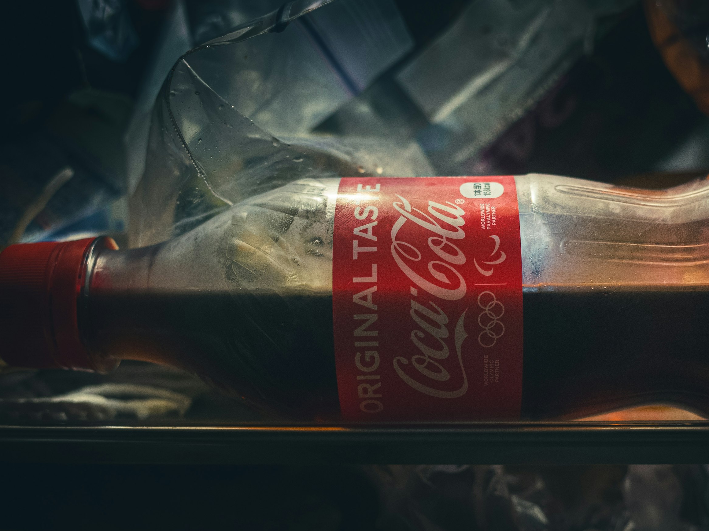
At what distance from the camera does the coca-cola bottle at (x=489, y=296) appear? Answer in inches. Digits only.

5.0

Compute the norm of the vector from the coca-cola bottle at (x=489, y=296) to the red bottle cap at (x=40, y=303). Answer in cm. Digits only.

10.0

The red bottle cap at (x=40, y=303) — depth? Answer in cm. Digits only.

13.7

